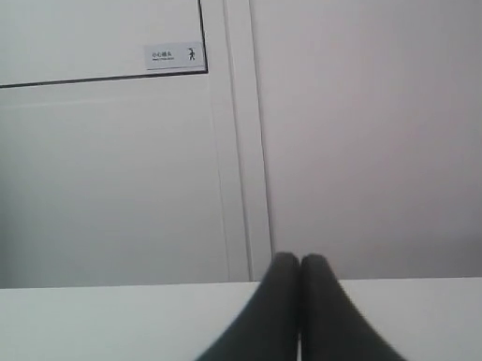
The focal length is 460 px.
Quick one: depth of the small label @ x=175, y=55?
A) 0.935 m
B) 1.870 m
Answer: A
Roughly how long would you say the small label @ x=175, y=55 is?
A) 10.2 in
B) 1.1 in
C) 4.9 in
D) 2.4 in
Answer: C
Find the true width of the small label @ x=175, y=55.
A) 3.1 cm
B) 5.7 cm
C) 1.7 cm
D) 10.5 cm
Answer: B
